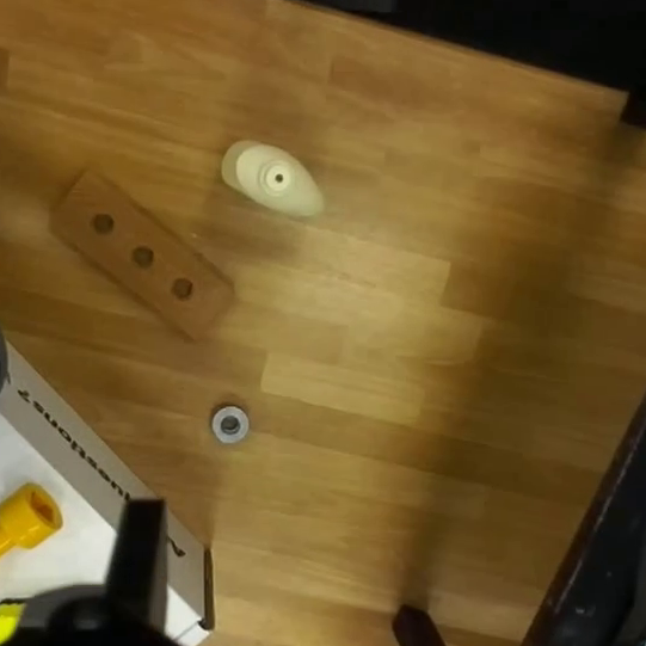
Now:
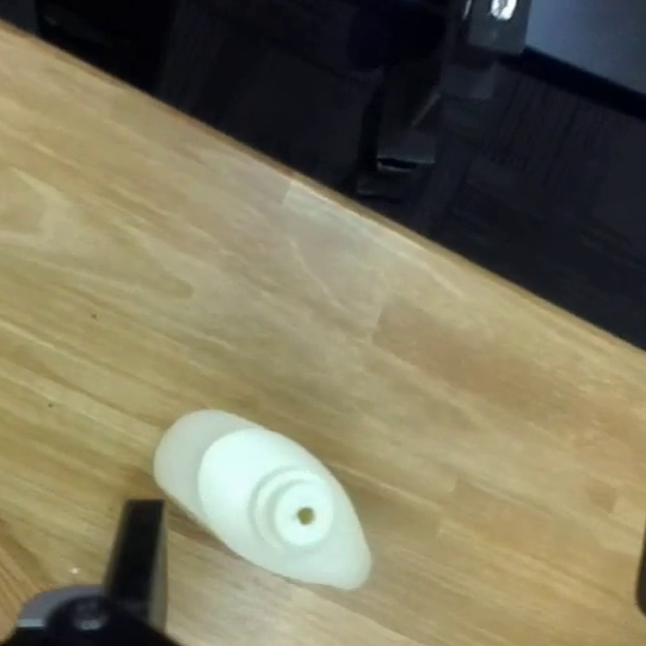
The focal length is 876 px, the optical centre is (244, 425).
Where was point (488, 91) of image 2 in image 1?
out of view
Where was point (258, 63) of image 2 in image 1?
out of view
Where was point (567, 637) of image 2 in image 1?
[460, 228]
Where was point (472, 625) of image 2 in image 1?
[405, 230]
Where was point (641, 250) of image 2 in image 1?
out of view
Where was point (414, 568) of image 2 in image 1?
[369, 205]
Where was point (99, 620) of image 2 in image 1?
on the gripper
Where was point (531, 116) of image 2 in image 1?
out of view
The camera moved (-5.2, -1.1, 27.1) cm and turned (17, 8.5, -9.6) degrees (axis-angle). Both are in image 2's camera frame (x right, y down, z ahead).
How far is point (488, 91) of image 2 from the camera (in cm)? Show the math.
Match in image 1: out of view, so can't triangulate
Depth ≈ 26.0 cm
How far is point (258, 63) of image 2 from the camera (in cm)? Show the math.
Match in image 1: out of view, so can't triangulate
Depth ≈ 101.6 cm
